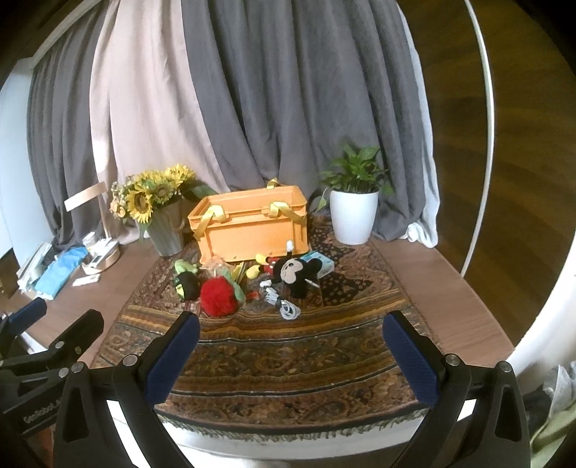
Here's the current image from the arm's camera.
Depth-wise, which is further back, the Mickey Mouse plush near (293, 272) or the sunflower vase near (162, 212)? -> The farther one is the sunflower vase.
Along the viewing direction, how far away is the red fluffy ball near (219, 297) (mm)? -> Somewhere near 386 millimetres.
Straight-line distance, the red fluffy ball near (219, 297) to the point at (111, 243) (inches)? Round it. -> Roughly 24 inches in a straight line.
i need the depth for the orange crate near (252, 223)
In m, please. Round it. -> 0.53 metres or so.
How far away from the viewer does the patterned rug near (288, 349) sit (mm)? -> Around 334 millimetres.
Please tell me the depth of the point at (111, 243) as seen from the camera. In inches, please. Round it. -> 25 inches from the camera.
